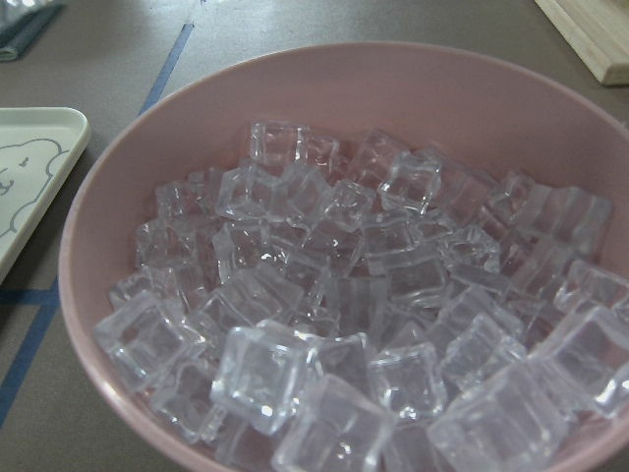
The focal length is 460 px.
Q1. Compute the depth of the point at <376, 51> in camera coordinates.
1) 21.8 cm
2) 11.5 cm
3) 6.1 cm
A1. 1

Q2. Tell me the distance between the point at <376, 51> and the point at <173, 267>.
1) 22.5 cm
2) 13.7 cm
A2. 2

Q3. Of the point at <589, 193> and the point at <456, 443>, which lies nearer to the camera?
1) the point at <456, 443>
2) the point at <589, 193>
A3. 1

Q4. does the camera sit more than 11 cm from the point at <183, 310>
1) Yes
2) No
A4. 1

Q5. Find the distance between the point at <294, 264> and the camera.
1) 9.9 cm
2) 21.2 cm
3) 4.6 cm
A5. 2

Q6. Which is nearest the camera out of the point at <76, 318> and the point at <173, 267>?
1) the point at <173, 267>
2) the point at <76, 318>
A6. 2

